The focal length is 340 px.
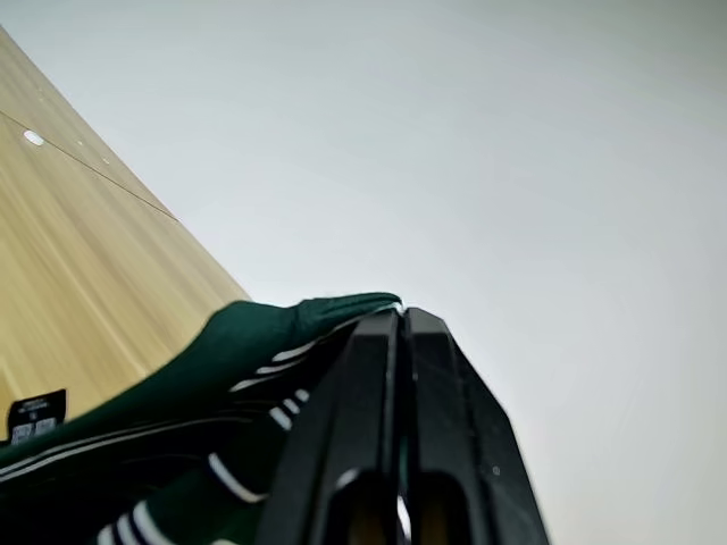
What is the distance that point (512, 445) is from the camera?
0.059 metres

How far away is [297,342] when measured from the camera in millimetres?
92

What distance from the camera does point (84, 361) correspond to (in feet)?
1.131

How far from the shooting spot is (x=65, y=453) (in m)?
0.118

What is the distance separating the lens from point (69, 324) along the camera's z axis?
14.49 inches

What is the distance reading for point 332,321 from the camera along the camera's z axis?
0.289 ft

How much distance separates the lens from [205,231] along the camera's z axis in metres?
0.749

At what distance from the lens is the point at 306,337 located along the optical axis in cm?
9.1

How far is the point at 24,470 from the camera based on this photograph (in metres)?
0.125
